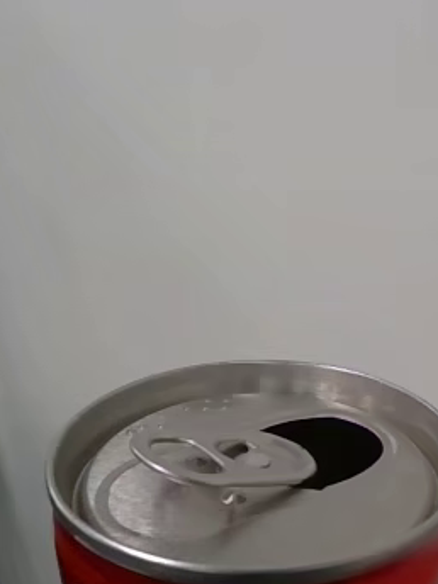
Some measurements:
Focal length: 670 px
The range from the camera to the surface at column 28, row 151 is seventy-seven centimetres.
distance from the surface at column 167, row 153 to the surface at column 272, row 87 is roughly thirteen centimetres
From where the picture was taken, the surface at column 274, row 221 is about forty centimetres away.
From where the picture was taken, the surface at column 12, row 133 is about eighty centimetres away.
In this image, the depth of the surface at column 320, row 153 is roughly thirty-six centimetres.
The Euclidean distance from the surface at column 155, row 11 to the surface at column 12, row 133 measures thirty-seven centimetres.
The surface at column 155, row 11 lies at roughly forty-eight centimetres from the camera.
